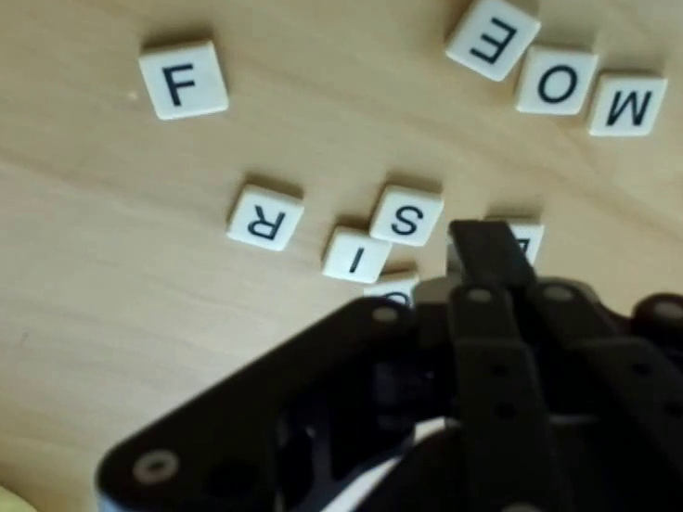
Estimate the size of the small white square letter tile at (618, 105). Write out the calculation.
Actual span ≈ 2.0 cm
Edge pixels: (593, 105), (660, 106)
Span in pixels = √((660 - 593)² + (106 - 105)²) = 67 px
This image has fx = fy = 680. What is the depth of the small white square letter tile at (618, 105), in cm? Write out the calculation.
Distance = focal length × actual span / span in pixels = 680 × 2.0 / 67 = 20.3 cm
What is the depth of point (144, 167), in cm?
19.2
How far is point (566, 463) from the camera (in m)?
0.09
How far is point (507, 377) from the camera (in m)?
0.10
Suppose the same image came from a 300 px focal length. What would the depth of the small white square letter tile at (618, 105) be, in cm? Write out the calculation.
Distance = focal length × actual span / span in pixels = 300 × 2.0 / 67 = 9.0 cm
